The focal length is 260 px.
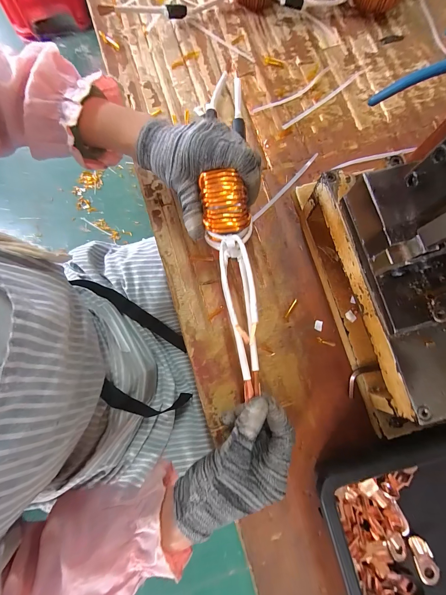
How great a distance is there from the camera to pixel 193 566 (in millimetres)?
825

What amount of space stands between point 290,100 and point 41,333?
0.428m

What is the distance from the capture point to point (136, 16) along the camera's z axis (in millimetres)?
379

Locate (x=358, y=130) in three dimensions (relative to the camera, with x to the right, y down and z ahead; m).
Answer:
(0.191, -0.236, 0.363)

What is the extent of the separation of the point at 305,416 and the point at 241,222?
0.734 ft

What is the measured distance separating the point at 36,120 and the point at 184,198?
168 millimetres

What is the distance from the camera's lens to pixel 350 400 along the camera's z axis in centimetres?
29.1

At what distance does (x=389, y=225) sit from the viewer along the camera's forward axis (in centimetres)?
20.2

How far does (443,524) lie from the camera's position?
0.888 ft

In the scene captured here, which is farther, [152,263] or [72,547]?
[152,263]

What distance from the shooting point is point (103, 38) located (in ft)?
1.255

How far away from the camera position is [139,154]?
0.268 meters

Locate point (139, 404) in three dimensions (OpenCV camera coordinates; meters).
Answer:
(-0.117, 0.150, 0.358)

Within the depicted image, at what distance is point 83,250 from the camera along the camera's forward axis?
0.452 meters

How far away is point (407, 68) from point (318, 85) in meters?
0.136

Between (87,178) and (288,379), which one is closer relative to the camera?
(288,379)

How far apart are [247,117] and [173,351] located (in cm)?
41.0

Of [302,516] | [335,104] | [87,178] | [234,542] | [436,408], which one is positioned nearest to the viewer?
[436,408]

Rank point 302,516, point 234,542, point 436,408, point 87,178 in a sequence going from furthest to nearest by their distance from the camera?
point 87,178 > point 234,542 > point 302,516 > point 436,408

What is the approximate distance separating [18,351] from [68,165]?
1.184 meters

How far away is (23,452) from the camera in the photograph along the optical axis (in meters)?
0.178

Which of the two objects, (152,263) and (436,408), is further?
(152,263)

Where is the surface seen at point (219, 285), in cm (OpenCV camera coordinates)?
(-0.4, -1.5, 32.4)
